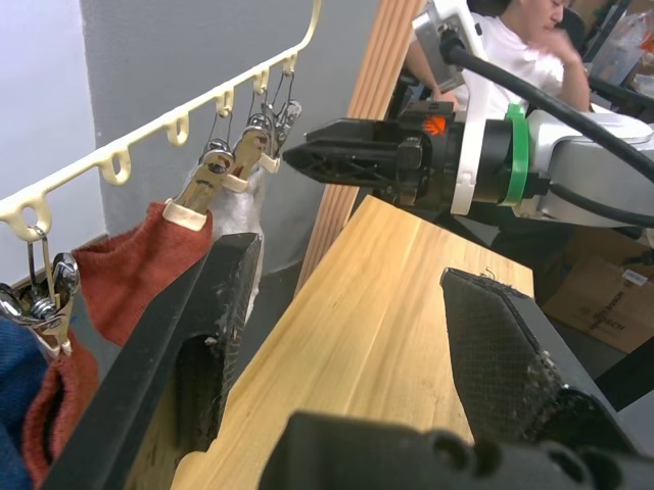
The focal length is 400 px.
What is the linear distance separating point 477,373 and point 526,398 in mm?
16

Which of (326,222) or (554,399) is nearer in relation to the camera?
(554,399)

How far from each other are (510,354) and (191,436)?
5.9 centimetres

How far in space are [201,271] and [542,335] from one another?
63mm

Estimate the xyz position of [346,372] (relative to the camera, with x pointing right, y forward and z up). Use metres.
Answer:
(0.021, 0.399, -0.128)

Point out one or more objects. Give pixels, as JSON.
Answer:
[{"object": "person", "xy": [515, 46]}]

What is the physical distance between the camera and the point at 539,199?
0.22 m

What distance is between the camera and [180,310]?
0.07 meters

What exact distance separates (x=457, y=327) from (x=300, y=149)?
0.17 m

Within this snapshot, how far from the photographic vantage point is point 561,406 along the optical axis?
62mm

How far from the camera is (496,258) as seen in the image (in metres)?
0.58

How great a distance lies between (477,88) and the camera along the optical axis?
19.9 centimetres

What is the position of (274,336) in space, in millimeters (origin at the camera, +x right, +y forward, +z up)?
(-52, 406, -94)

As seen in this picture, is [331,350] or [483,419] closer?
[483,419]

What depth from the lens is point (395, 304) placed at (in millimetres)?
482

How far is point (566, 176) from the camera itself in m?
0.21

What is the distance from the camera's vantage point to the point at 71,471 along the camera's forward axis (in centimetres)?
4.4

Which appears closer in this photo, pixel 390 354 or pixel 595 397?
pixel 595 397
